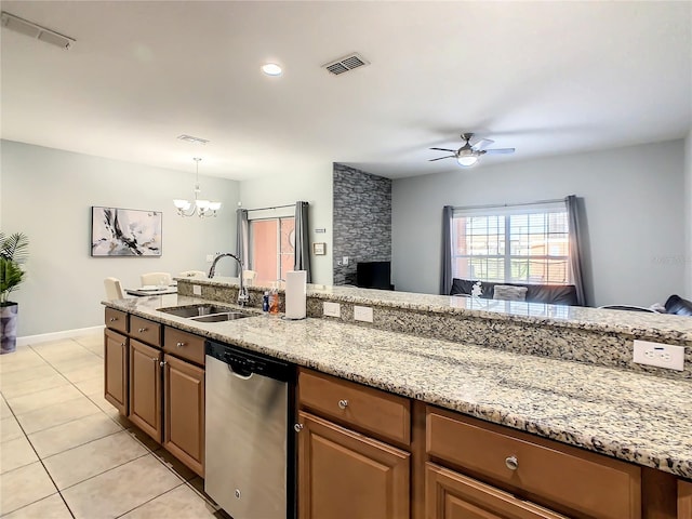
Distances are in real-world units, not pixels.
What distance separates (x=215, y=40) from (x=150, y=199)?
4.40 m

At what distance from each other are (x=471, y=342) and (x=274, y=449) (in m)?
0.97

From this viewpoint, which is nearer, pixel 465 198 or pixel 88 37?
pixel 88 37

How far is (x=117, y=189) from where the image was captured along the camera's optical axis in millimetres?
5617

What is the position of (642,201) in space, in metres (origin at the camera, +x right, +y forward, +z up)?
(3.91, 4.66, 0.76)

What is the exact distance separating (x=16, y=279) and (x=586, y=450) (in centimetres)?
592

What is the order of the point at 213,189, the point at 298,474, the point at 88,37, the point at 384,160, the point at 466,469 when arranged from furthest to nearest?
the point at 213,189 > the point at 384,160 > the point at 88,37 > the point at 298,474 > the point at 466,469

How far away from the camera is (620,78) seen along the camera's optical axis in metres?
2.83

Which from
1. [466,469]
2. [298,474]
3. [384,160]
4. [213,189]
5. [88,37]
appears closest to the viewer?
[466,469]

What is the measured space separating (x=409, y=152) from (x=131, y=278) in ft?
15.9

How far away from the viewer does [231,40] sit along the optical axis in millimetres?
2355

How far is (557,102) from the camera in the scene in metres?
3.29

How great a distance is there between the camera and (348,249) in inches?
237

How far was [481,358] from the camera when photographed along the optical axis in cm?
139

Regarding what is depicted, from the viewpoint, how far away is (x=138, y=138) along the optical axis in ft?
14.6

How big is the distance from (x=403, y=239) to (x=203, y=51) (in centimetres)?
502

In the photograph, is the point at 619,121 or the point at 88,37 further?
the point at 619,121

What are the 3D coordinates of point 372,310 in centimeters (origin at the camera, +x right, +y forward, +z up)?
(14, 192, -28)

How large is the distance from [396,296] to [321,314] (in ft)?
1.57

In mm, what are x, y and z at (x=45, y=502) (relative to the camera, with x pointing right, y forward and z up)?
(-1603, 1890, -1297)

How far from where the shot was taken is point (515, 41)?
7.71ft

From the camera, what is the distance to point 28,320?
4848 millimetres

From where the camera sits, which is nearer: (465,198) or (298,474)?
(298,474)
